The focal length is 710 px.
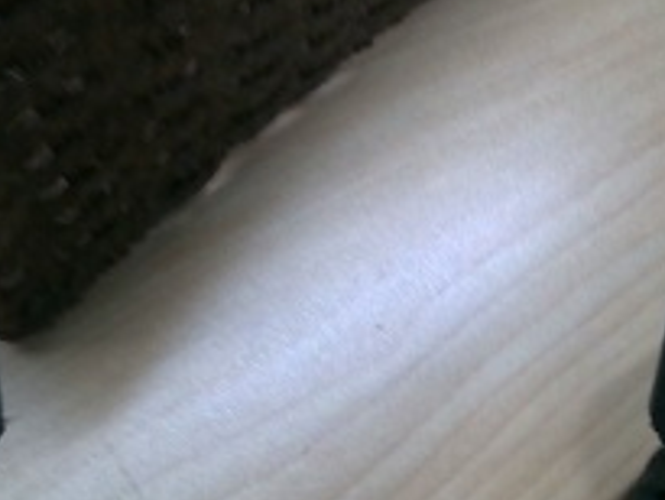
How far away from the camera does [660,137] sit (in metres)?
0.232

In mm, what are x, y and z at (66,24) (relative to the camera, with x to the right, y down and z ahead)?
(-47, -40, 125)

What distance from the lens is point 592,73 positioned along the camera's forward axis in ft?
0.795

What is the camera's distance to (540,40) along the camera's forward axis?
24.7 centimetres

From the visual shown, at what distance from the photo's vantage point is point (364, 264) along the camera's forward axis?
0.661ft

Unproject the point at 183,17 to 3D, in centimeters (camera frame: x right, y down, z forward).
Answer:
(-3.2, -4.9, 15.0)

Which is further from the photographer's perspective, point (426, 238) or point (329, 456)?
point (426, 238)

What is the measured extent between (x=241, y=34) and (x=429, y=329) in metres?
0.091

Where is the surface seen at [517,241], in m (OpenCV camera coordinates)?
(0.053, -0.002, 0.210)

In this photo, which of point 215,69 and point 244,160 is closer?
point 215,69

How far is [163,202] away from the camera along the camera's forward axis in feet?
0.627

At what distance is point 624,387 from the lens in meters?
0.192

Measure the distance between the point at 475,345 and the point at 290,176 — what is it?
0.238 feet

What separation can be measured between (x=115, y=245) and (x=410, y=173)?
0.090 meters

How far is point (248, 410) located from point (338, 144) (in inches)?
3.43

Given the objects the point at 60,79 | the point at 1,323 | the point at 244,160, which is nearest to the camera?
the point at 60,79

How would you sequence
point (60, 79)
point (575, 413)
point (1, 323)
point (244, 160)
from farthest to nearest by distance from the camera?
point (244, 160), point (575, 413), point (1, 323), point (60, 79)

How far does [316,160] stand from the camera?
21.6 centimetres

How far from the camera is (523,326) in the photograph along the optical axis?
0.649ft

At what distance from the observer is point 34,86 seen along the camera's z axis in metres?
0.127

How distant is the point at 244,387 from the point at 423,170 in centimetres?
8.6

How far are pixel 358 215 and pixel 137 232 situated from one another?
63 mm

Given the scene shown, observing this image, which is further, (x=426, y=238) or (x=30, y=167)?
(x=426, y=238)
